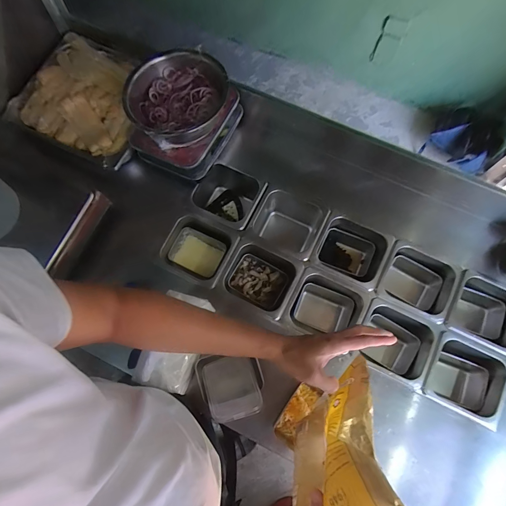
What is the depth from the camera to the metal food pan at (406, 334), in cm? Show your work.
Edge pixels: (368, 322), (429, 351)
Physical span parallel to the image plane ≈ 17.2 cm
Span in pixels = √((429 - 368)² + (351 - 322)²) = 68 px
Focal length ≈ 300 px
Distance = focal length · physical span / span in pixels = 300 · 17.2 / 68 = 75.9 cm
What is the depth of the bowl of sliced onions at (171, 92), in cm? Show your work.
Edge pixels: (122, 95), (230, 95)
Physical span parallel to the image plane ≈ 24.7 cm
Span in pixels = 230 - 122 = 108 px
Distance = focal length · physical span / span in pixels = 300 · 24.7 / 108 = 68.6 cm
